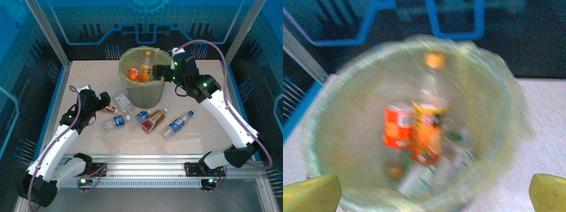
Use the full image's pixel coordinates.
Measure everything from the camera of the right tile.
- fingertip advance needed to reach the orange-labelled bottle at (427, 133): 22.1cm
